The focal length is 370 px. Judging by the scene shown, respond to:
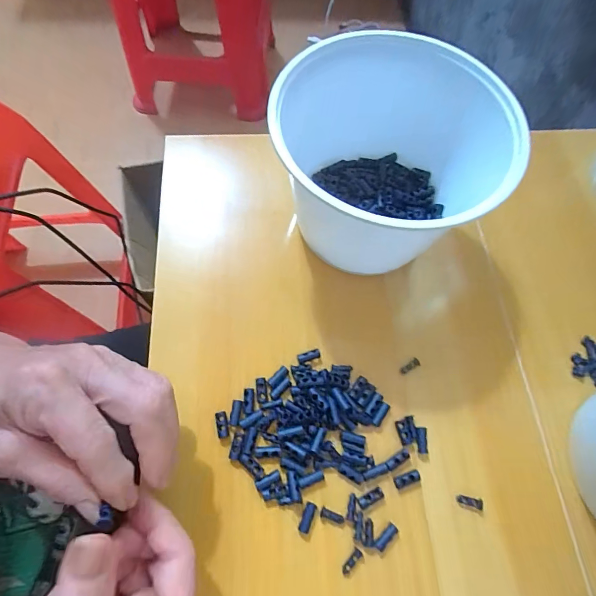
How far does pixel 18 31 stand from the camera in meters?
1.306

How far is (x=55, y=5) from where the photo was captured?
3.981 ft

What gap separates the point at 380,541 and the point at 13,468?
21.8 centimetres

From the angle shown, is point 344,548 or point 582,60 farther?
point 582,60

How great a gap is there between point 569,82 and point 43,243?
1.138 metres

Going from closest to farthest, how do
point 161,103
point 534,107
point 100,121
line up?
point 534,107, point 161,103, point 100,121

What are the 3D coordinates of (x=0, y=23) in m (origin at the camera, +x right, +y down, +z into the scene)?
(-1.067, -0.983, 1.322)

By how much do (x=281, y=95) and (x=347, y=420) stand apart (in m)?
0.232

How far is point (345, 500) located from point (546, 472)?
0.165 meters

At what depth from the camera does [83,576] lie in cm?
15.5

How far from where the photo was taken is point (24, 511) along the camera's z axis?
268 mm

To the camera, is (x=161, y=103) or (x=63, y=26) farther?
(x=63, y=26)

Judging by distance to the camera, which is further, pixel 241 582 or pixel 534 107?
pixel 534 107

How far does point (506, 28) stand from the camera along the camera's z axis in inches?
32.31

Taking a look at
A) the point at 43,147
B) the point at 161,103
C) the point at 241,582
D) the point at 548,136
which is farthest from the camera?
the point at 161,103

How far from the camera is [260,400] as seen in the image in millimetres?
276

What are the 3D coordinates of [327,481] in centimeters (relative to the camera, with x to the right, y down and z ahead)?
(2.1, 13.0, 26.1)

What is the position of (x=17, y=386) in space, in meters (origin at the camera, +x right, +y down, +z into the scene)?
(-0.130, 0.041, 0.171)

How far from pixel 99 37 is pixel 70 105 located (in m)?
0.238

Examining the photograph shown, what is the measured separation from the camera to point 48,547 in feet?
0.896

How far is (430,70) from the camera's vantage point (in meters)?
0.277

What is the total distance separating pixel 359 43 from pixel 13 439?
325 mm

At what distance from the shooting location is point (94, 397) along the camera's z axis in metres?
0.188
